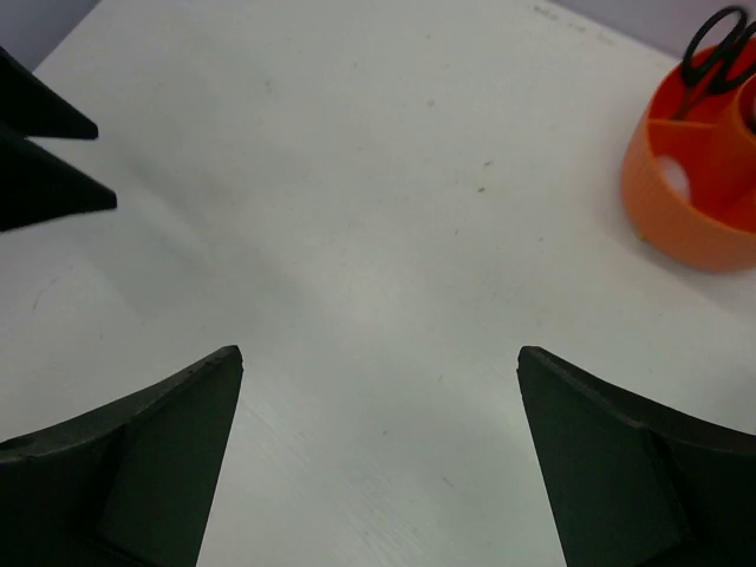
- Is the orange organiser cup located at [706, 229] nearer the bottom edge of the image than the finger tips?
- No.
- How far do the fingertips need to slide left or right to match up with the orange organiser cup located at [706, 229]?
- Right by 21.4 cm.
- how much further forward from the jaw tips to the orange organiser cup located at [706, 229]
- 14.4 cm.
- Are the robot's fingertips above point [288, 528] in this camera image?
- Yes.
